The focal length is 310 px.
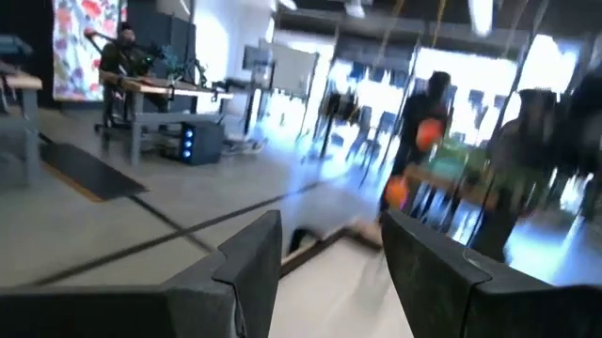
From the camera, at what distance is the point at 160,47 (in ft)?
11.161

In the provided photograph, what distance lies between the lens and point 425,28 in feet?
13.084

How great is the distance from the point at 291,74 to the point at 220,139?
1.821 meters

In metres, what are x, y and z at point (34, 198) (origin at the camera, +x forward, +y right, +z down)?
(2.226, -1.993, 0.197)

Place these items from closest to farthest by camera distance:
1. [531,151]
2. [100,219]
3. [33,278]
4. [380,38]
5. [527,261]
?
[531,151]
[33,278]
[100,219]
[527,261]
[380,38]

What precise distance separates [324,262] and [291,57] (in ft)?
14.931

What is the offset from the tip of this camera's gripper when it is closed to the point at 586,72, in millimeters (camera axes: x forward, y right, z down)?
(287, 361, -150)

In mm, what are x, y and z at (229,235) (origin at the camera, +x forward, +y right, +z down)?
(2397, -584, 498)

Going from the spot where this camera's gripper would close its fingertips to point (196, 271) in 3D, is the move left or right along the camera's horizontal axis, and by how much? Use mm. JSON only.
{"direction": "left", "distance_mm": 33}

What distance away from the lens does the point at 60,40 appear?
3.744 meters

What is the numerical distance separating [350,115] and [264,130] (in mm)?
1710

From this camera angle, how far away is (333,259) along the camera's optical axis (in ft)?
2.656

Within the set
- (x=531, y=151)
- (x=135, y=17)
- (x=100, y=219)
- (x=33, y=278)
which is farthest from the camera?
(x=135, y=17)

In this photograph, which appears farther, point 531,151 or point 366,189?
point 366,189

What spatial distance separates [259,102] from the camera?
5.119 metres

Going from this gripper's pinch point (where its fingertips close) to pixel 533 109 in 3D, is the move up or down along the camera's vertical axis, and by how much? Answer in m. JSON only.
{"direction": "up", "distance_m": 0.101}

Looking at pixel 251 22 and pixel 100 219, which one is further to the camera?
pixel 251 22

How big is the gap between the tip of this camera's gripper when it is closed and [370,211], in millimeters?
3533

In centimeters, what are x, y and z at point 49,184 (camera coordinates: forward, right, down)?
(245.3, -207.3, 10.2)

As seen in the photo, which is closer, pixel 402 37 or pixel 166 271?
pixel 166 271

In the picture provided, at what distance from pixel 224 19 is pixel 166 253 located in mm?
3546

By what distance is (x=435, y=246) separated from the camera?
7.6cm

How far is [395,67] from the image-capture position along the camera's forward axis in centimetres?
423.1

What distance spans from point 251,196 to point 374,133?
224.5 cm

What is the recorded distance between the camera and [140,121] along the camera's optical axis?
307.6cm

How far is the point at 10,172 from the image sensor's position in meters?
2.487
